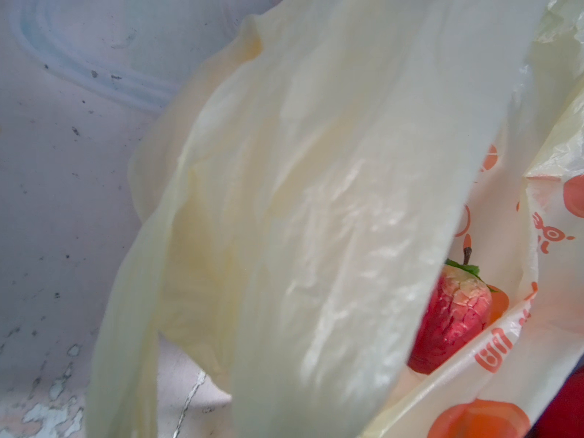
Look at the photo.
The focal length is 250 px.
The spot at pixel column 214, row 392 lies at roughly 5.1 inches from the camera.
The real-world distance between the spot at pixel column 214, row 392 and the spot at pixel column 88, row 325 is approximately 2.7 inches.
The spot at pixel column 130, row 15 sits 5.4 inches from the camera.
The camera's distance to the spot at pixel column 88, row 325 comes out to 4.6 inches.
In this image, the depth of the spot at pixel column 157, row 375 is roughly 4.8 inches.
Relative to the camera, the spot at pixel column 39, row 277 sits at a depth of 4.5 inches.
